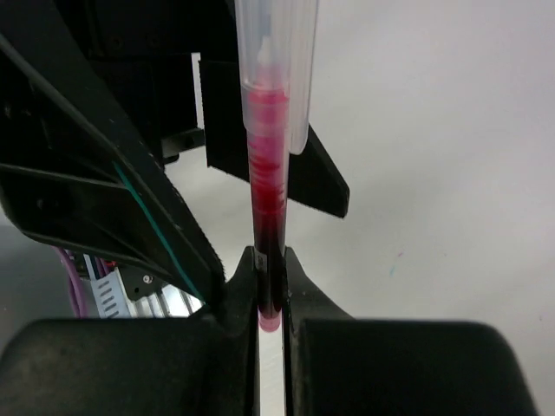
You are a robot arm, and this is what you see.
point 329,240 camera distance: 15.0 inches
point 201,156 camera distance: 17.9 inches
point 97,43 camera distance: 4.5 inches
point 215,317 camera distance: 3.0 inches
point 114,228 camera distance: 4.0 inches
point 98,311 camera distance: 16.6 inches
